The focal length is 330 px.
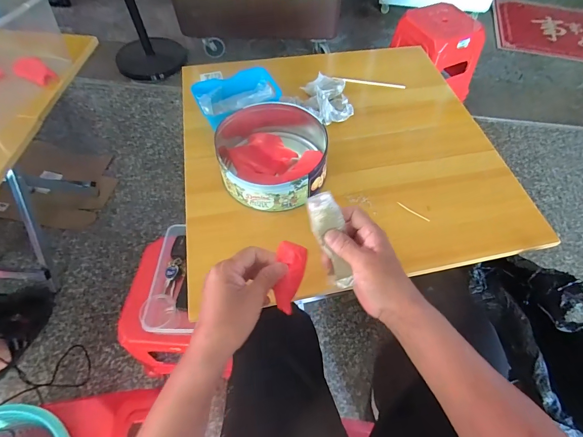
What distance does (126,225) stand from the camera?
3.755 feet

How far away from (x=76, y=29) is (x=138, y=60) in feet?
1.710

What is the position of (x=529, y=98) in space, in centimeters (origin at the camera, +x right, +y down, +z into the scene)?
(113.2, -57.0, 148.1)

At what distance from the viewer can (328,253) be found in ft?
1.183

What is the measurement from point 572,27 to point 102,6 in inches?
109.86

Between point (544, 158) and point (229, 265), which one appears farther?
point (544, 158)

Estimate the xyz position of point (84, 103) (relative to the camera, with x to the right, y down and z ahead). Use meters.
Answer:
(-0.902, -0.503, 1.505)

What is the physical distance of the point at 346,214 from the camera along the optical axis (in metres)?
0.369

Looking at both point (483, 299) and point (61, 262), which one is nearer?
point (483, 299)

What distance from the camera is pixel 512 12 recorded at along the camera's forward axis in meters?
1.936

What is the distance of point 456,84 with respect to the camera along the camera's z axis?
4.594 feet

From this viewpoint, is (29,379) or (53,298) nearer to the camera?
(29,379)

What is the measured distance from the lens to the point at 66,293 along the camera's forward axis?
3.376 feet

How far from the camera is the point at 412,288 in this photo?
324 mm

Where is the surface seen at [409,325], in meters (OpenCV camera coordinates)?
(0.116, 0.105, 0.314)

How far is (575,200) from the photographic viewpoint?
47.20 inches

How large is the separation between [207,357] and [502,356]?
42.4 centimetres

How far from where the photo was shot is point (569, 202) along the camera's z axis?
118.9 cm

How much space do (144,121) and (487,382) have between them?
4.972 ft

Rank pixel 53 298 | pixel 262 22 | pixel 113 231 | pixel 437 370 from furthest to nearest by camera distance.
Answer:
pixel 262 22
pixel 113 231
pixel 53 298
pixel 437 370

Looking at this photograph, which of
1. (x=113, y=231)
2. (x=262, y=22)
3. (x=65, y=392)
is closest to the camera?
(x=65, y=392)

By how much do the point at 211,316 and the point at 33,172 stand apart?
4.358 ft

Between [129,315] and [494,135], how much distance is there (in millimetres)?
1518
